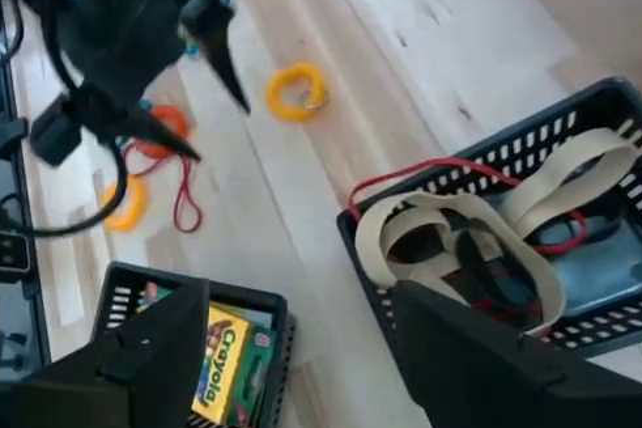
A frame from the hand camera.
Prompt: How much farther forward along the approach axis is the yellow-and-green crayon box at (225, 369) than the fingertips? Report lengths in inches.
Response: Approx. 5.4 in.

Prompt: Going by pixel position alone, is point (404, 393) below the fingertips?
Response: Yes.

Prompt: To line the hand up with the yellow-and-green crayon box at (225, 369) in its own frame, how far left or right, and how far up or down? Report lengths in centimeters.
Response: The sideways and vertical offset from the gripper's axis to the yellow-and-green crayon box at (225, 369) is 3.6 cm to the left and 13.7 cm down.

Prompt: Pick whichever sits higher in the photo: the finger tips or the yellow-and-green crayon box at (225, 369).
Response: In the photo, the finger tips appear higher than the yellow-and-green crayon box at (225, 369).

